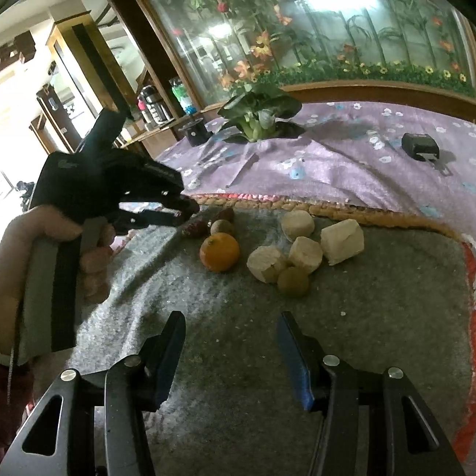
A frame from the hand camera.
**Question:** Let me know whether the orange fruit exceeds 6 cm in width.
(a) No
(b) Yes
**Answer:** a

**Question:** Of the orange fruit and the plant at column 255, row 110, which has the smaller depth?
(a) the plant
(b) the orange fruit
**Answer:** b

